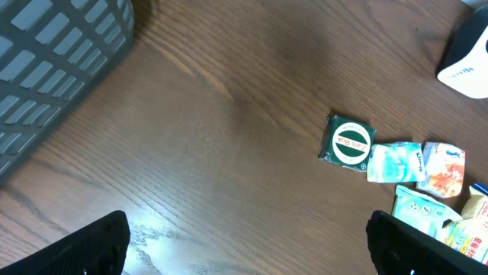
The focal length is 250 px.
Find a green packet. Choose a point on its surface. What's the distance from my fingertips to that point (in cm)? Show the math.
Where the fingertips would meet: at (243, 226), depth ≈ 9.5 cm
Green packet: at (348, 138), depth ≈ 33.1 cm
Forward = object depth - fingertip depth = 33.1 - 9.5 = 23.6 cm
Right of the fingertips ≈ 13.8 cm
Down from the fingertips ≈ -3.3 cm
Straight-line distance = sqrt(forward^2 + right^2 + down^2) = sqrt(23.6^2 + 13.8^2 + (-3.3)^2) = 27.5 cm
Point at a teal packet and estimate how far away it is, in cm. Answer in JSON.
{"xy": [419, 210], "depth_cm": 34.3}
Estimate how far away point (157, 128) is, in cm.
32.1
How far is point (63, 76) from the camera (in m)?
0.235
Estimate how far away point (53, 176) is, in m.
0.298
